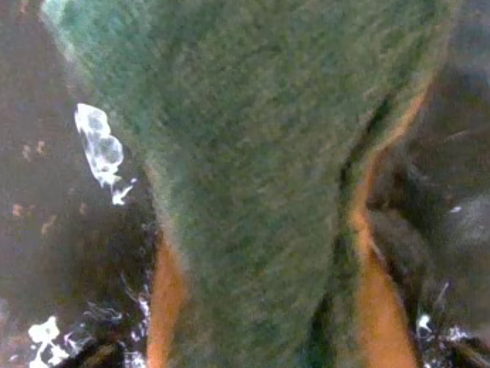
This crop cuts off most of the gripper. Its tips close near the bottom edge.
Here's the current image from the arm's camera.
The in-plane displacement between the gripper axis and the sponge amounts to 5 mm to the left and 61 mm up.
